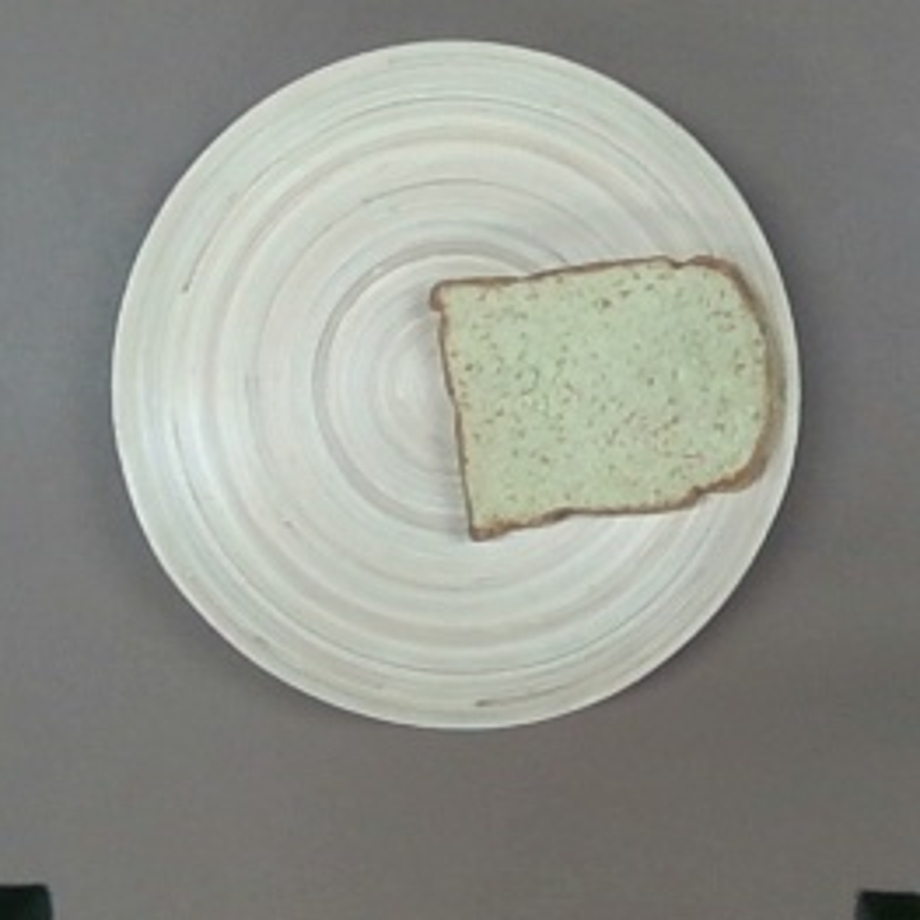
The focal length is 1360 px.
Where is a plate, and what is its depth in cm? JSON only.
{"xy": [285, 407], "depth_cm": 61.9}
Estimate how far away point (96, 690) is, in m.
0.64
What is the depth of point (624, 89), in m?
0.59
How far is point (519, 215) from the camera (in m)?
0.61
